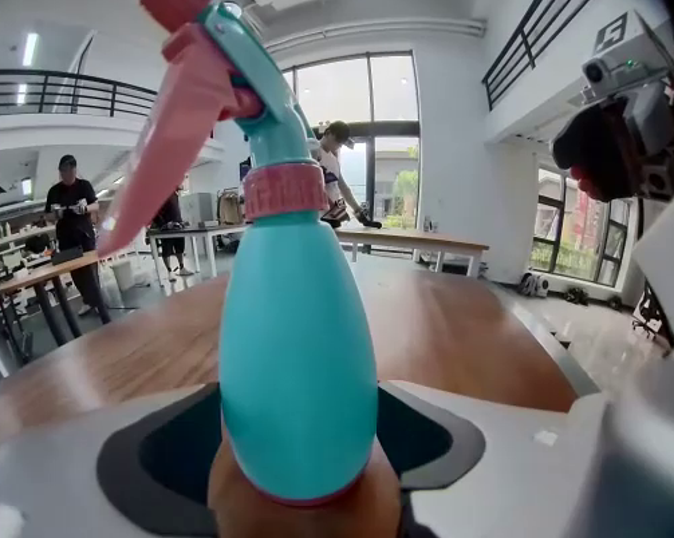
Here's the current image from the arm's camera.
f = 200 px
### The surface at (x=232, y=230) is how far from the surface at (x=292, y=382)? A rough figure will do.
245 cm

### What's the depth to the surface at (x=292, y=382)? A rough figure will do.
7 cm

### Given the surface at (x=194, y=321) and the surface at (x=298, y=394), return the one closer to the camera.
the surface at (x=298, y=394)

